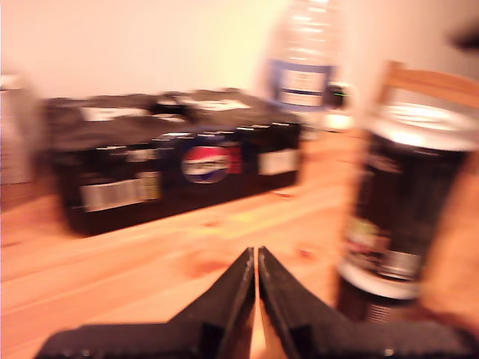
### Figure out the length of the wide black shrink-wrapped Pepsi multipack. Round it.
Approx. 14 in

